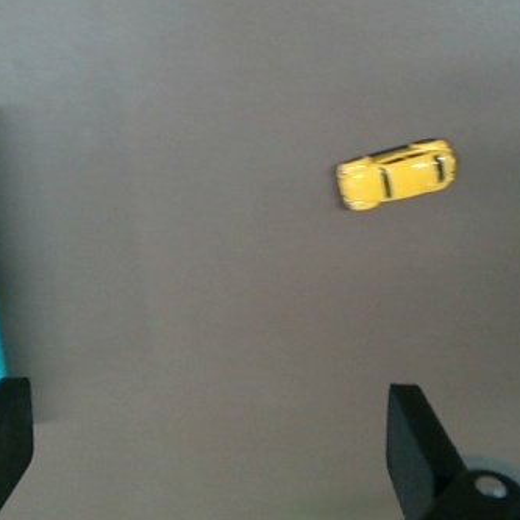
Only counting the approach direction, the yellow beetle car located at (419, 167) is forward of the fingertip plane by 15.1 inches.
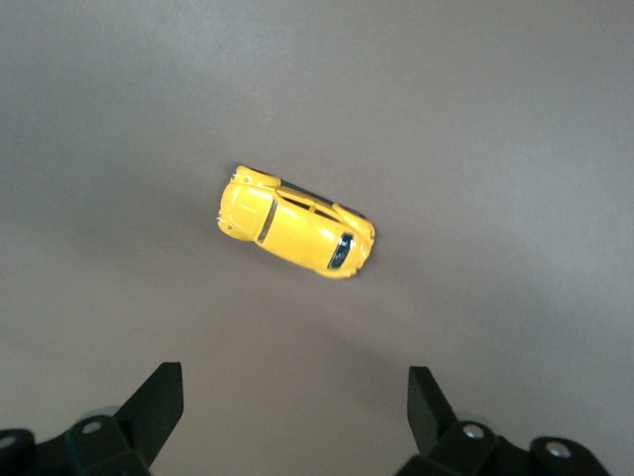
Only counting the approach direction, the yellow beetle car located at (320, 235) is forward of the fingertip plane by 3.1 inches.
